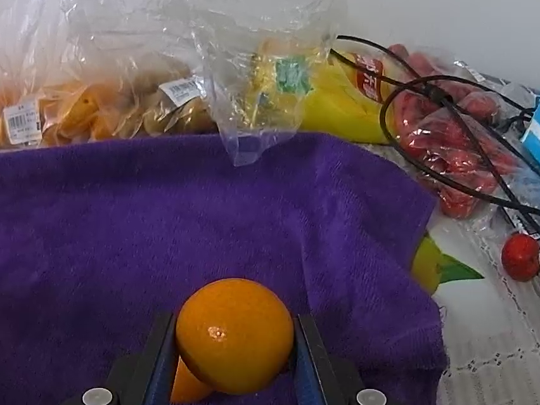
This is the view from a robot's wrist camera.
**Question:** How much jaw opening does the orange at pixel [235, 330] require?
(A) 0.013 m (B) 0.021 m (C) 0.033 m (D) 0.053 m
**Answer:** (C)

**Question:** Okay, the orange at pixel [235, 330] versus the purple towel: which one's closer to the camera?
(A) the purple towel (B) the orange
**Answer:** (B)

